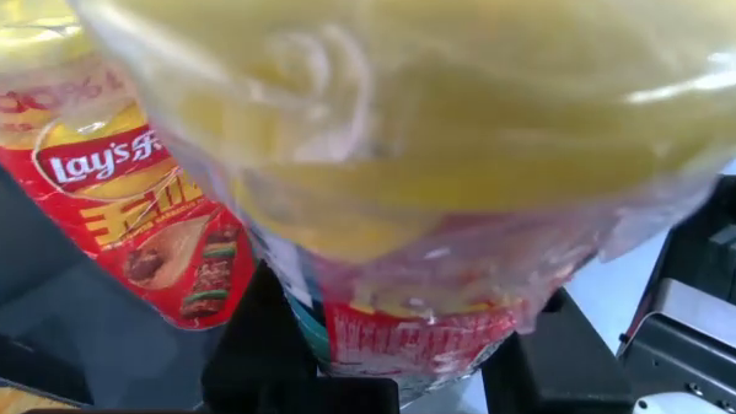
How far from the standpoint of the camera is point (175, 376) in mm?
243

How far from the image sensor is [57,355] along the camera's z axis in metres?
0.24

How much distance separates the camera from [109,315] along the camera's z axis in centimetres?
25.7

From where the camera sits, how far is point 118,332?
25.2cm

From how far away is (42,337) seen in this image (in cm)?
24.5

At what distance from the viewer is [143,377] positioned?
9.45 inches

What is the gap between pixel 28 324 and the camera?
0.25 meters

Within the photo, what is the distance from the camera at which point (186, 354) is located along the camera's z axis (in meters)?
0.25

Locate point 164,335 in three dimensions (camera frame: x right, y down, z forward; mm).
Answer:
(-133, 84, 256)

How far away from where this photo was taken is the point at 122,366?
241 millimetres
